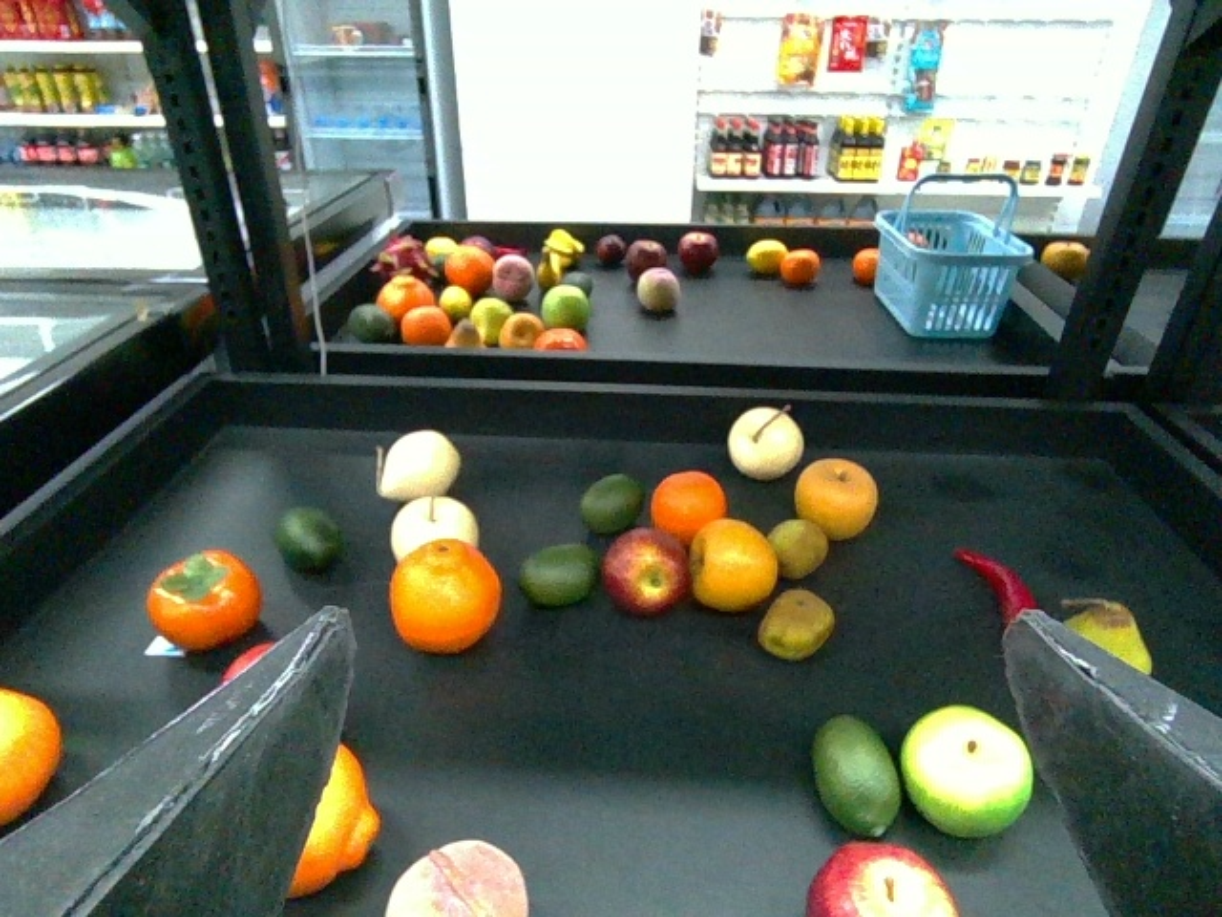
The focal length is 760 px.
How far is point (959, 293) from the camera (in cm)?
134.7
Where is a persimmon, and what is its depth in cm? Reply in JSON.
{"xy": [203, 598], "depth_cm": 62.7}
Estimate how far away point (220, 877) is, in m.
0.073
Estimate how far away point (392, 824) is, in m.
0.526
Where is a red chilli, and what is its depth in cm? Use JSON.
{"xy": [1003, 583], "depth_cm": 71.7}
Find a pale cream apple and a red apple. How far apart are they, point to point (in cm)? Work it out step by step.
Pale cream apple: at (434, 526), depth ≈ 71.9 cm
Red apple: at (648, 570), depth ≈ 67.7 cm
Difference in the image plane ≈ 20.3 cm
Depth difference = 71.9 - 67.7 = 4.2 cm
Distance = √(difference in the image plane² + depth difference²) = √(20.3² + 4.2²) = 20.7 cm
